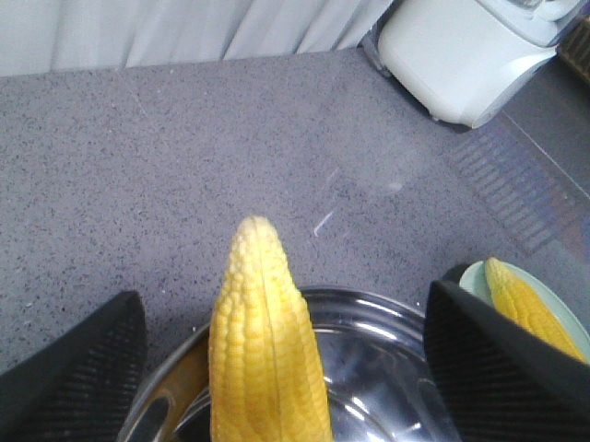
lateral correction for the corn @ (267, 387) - 6 mm left.
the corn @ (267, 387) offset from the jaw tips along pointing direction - 22 mm.
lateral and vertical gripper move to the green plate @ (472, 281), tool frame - 196 mm right, 178 mm down.
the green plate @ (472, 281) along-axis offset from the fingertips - 301 mm.
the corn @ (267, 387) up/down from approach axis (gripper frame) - 46 mm down.
